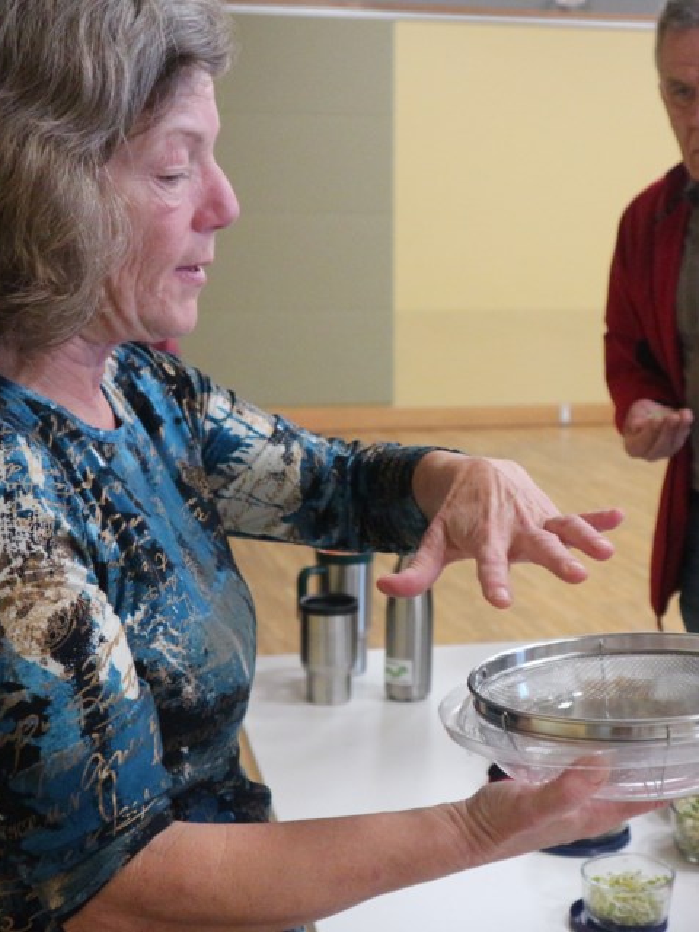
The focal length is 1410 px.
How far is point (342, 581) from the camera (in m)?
2.602
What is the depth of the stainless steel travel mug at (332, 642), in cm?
233.2
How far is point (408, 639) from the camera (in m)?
2.350
